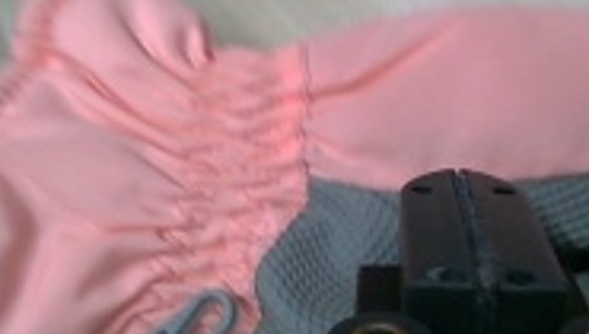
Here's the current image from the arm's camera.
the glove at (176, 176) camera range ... 15 centimetres
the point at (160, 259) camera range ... 14 centimetres
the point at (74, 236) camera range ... 14 centimetres
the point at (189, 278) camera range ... 13 centimetres
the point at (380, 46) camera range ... 15 centimetres
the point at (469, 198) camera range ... 10 centimetres
